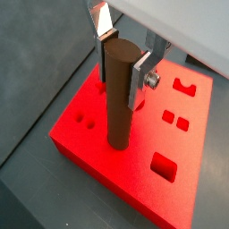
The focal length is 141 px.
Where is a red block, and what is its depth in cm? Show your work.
Pixel: (89, 134)
Edges: (54, 126), (201, 150)
Apparent size = √((201 − 54)² + (150 − 126)²) = 149 px
Real size ≈ 24.1 cm
Depth = focal length × real size / apparent size = 141 × 24.1 / 149 = 22.8 cm
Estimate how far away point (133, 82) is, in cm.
12.2
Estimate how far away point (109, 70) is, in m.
0.132
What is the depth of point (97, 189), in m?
0.241
